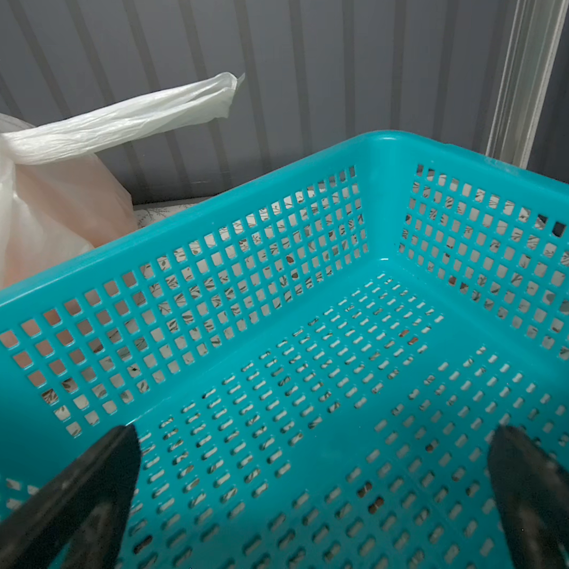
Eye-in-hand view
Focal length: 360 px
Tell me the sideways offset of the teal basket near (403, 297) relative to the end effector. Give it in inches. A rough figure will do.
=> 3 in right
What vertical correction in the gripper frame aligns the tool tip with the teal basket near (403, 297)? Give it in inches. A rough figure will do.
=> 3 in down
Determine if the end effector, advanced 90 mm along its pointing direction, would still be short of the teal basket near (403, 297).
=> Yes
